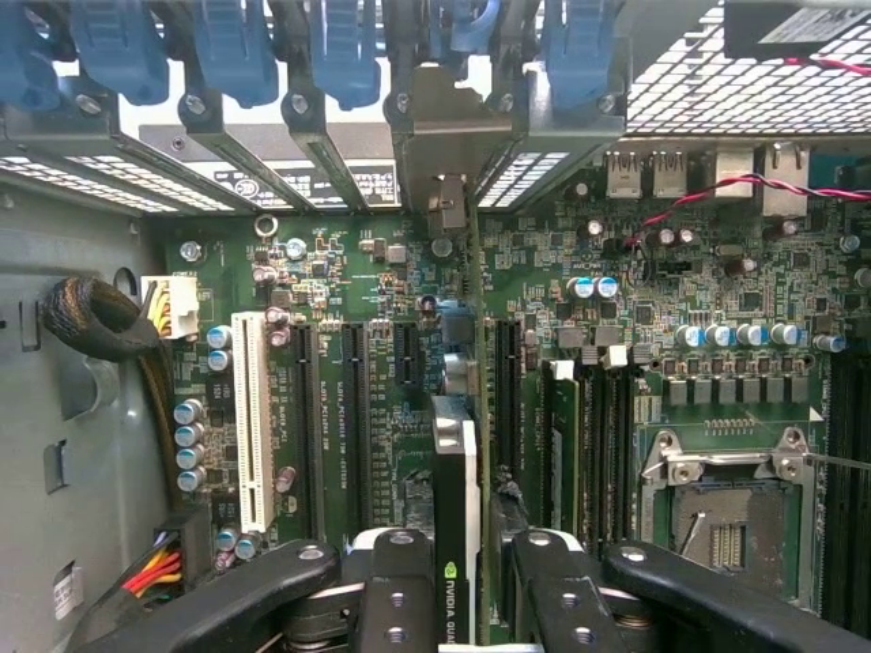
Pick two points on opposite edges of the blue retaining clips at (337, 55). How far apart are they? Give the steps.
Real size ≈ 1.1 cm
Opposite edges: (312, 57), (375, 52)
Size in pixels = √((375 − 312)² + (57 − 52)²) = 63 px
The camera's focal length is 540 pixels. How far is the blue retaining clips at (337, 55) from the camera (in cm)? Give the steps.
Depth = focal length × real size / size in pixels = 540 × 1.1 / 63 = 9.4 cm
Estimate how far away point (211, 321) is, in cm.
21.5
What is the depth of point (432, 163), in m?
0.131
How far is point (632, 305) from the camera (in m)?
0.220
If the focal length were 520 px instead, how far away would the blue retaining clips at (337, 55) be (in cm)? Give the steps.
Depth = focal length × real size / size in pixels = 520 × 1.1 / 63 = 9.1 cm
